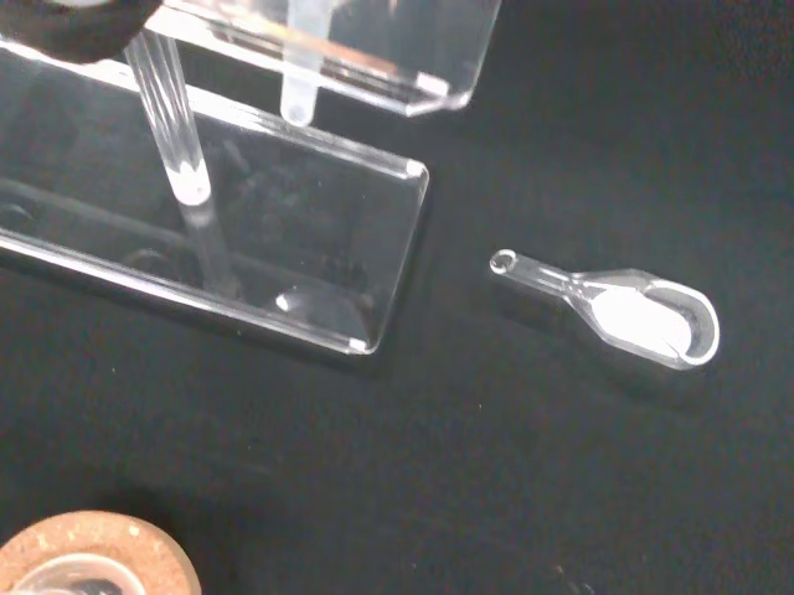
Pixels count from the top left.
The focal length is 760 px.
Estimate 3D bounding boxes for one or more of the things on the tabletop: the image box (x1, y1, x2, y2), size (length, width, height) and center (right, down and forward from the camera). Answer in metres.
glass weighing funnel: [490, 249, 720, 369]; [0.104, 0.032, 0.020]; [0.093, 0.002, 0.341] m

